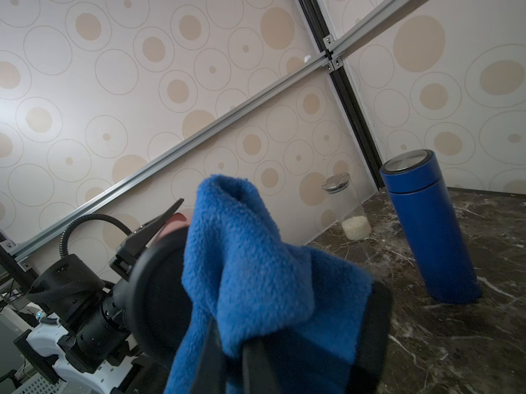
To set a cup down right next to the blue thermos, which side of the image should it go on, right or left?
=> right
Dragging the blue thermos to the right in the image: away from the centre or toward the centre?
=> away from the centre
